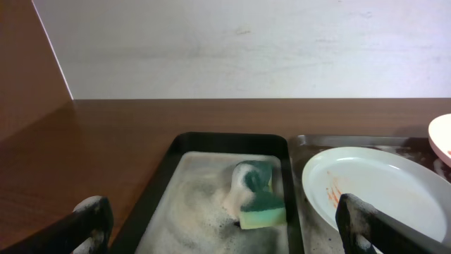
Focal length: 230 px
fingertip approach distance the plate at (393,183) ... 0.182 m.
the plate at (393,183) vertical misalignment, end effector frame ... Down by 0.139 m.
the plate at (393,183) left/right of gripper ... Right.
